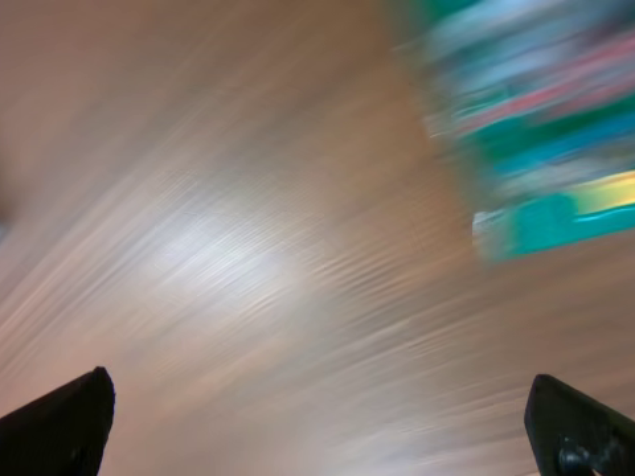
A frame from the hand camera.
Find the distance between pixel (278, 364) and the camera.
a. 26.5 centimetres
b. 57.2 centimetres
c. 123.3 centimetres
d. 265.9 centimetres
a
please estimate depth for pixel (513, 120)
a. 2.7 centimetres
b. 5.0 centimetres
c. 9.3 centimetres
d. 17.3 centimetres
d
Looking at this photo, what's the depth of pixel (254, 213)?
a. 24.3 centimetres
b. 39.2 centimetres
a
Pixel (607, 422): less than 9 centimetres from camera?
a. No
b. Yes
b
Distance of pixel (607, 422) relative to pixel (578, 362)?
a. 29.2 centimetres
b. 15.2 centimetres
b
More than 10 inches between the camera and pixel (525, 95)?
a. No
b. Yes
a
